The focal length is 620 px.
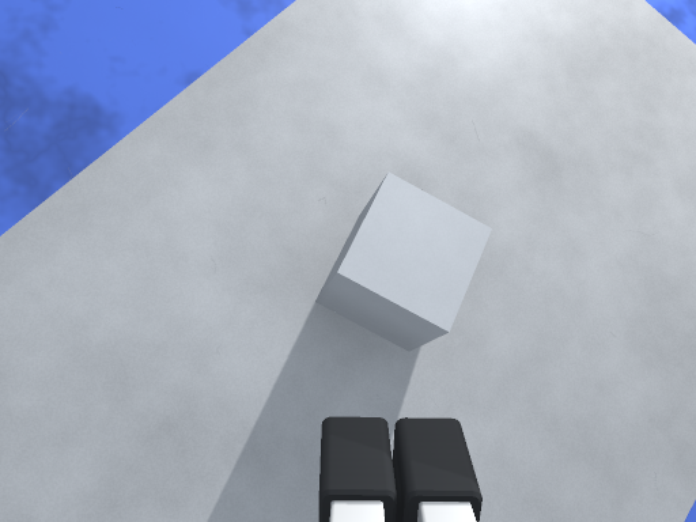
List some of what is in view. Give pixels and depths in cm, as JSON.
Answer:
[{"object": "block", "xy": [405, 265], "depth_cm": 22.1}]

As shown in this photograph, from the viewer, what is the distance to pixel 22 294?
0.232 metres

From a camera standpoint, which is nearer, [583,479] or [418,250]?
[418,250]

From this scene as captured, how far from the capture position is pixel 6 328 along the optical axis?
0.227m

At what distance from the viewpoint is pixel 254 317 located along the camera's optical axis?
24.9cm

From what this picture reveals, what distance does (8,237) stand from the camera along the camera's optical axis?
0.777 feet

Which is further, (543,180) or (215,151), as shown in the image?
(543,180)

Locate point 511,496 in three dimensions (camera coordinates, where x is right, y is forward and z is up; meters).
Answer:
(0.067, 0.251, -0.096)

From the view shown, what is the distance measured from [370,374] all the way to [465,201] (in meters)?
0.094

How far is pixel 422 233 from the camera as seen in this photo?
227 millimetres

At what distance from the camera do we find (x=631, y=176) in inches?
12.34

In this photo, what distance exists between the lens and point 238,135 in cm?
27.1

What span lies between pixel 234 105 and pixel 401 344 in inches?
5.07

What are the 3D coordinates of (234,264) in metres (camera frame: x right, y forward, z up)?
(-0.047, 0.254, -0.001)

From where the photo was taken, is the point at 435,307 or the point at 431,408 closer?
the point at 435,307

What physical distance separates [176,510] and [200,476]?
1.4 centimetres

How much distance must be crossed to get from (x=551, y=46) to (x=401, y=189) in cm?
15.7

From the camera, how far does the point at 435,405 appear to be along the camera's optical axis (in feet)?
0.838
